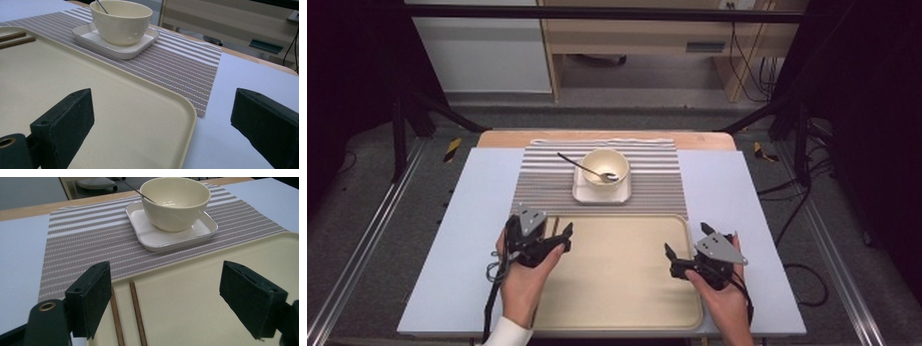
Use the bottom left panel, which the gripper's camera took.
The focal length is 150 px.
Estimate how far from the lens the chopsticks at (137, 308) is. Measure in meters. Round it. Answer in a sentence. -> Judging by eye, the chopsticks at (137, 308) are 0.19 m from the camera.
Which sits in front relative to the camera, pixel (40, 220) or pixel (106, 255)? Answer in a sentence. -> Between pixel (40, 220) and pixel (106, 255), the lens is nearest to pixel (106, 255).
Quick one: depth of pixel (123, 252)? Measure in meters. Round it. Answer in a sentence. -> Judging by eye, pixel (123, 252) is 0.26 m from the camera.
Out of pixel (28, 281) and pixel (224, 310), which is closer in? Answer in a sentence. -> Measured from the camera, the closer of pixel (28, 281) and pixel (224, 310) is pixel (224, 310).
